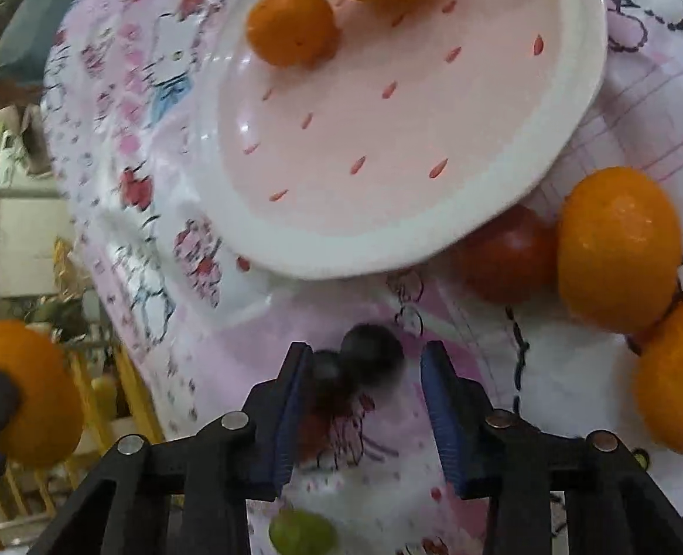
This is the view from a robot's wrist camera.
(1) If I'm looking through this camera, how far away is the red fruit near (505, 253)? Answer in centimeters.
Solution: 9.2
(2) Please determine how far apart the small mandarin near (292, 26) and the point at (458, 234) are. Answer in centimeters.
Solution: 11.9
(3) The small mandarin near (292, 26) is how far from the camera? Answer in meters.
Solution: 0.130
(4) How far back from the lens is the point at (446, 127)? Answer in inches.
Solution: 4.6
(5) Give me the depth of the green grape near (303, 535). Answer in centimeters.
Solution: 14.0
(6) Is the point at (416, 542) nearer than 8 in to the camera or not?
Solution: yes
